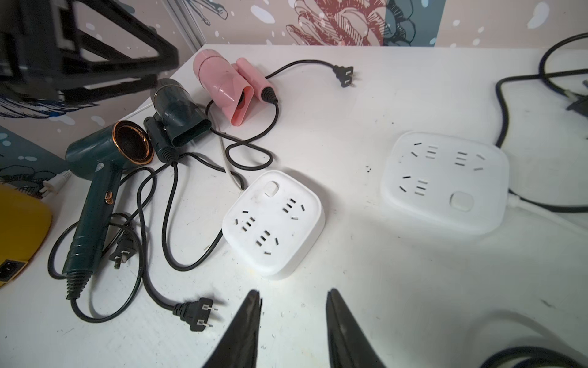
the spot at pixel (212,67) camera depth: 36.4 centimetres
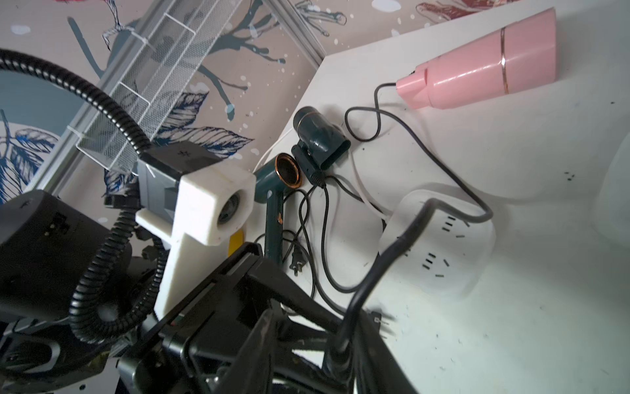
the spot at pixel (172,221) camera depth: 10.8 centimetres
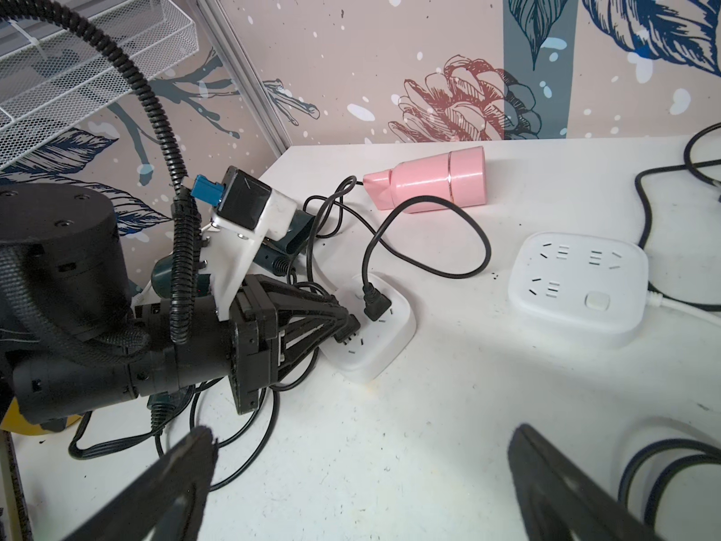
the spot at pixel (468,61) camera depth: 45.6 centimetres
